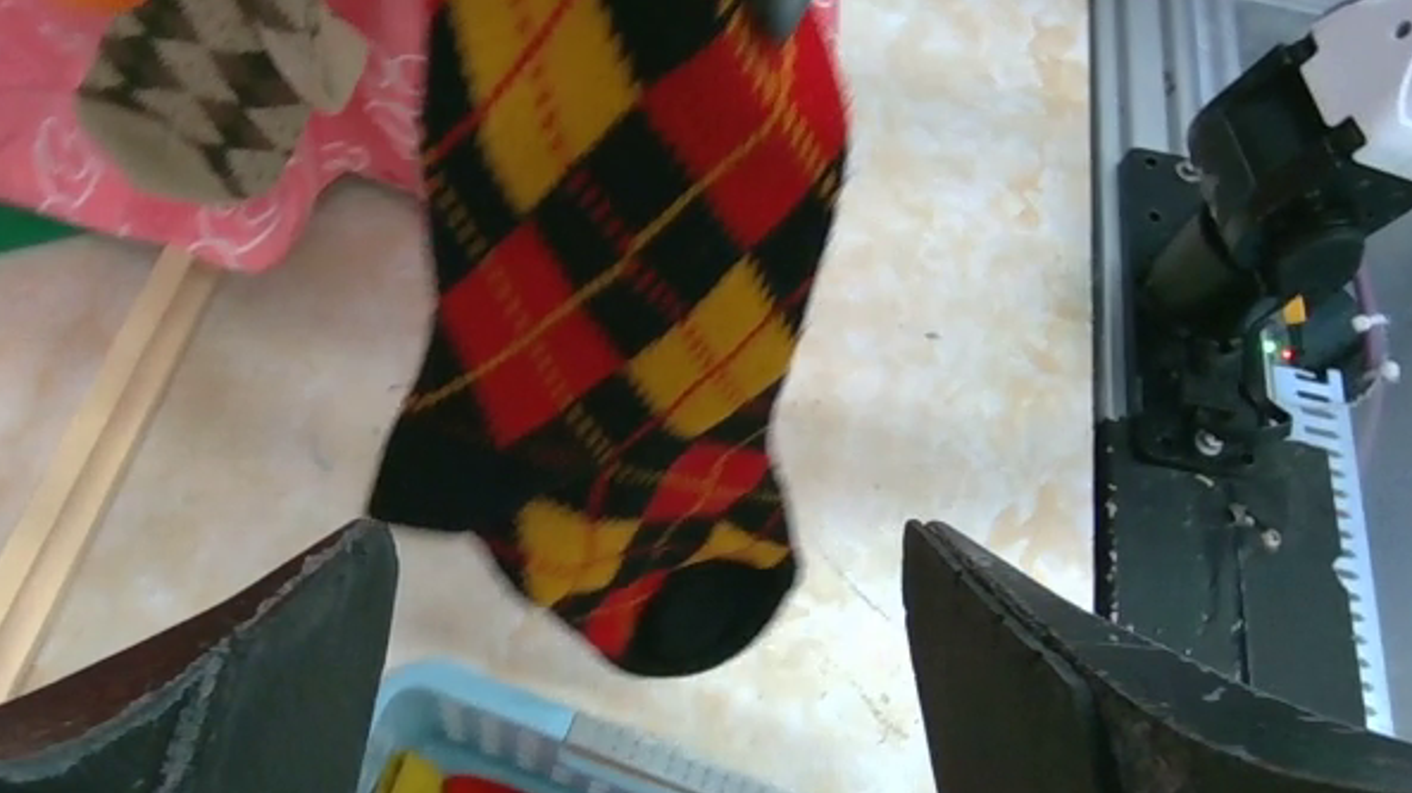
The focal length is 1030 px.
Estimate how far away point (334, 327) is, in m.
0.499
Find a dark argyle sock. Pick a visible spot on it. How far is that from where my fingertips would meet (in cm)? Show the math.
Where the fingertips would meet: at (645, 551), depth ≈ 14.9 cm
Dark argyle sock: at (632, 153), depth ≈ 14.4 cm
Ahead = object depth - fingertip depth = 14.4 - 14.9 = -0.5 cm
Right of the fingertips ≈ -0.2 cm
Down from the fingertips ≈ -5.6 cm
Distance = √(ahead² + right² + down²) = √((-0.5)² + (-0.2)² + (-5.6)²) = 5.6 cm
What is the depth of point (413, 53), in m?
0.412
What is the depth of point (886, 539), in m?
0.478
